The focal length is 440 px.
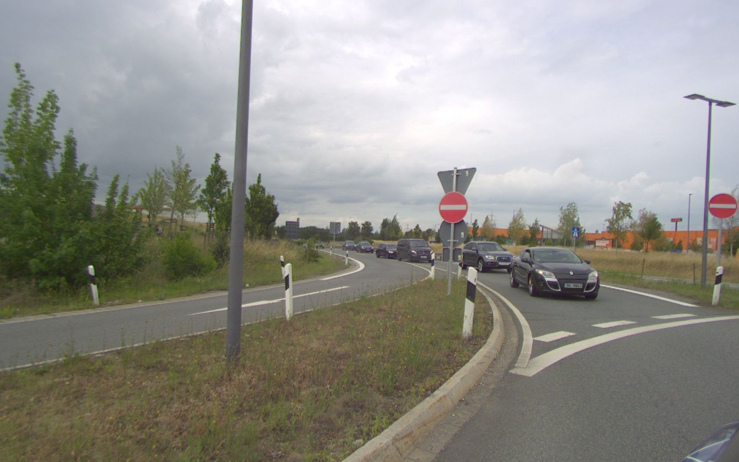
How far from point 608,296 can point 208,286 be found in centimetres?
1269

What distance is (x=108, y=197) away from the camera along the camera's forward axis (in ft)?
49.4

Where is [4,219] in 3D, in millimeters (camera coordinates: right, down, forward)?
(-11365, -342, 13144)

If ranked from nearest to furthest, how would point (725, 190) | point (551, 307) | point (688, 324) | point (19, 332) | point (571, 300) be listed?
1. point (19, 332)
2. point (688, 324)
3. point (551, 307)
4. point (571, 300)
5. point (725, 190)

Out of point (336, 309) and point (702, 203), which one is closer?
point (336, 309)

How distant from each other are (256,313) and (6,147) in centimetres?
1168

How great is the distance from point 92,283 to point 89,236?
4.78 feet

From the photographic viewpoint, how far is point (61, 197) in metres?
14.0

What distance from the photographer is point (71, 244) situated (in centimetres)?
1320

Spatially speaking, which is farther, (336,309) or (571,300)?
(571,300)

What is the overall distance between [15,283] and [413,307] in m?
12.1

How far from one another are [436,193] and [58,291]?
12090mm

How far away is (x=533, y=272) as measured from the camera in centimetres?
1340

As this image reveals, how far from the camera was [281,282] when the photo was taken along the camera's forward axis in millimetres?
17764

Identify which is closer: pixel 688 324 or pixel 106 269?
pixel 688 324

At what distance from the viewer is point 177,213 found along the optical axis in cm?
2660

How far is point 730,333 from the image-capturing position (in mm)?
7678

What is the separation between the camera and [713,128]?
57.3 ft

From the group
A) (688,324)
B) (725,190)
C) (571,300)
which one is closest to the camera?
(688,324)

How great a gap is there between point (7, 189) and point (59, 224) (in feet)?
6.84

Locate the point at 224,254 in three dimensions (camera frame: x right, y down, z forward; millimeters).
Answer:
(-6809, 1050, 20359)

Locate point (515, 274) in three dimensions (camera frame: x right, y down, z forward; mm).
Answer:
(5090, 1468, 15684)

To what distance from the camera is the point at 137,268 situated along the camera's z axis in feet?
57.3
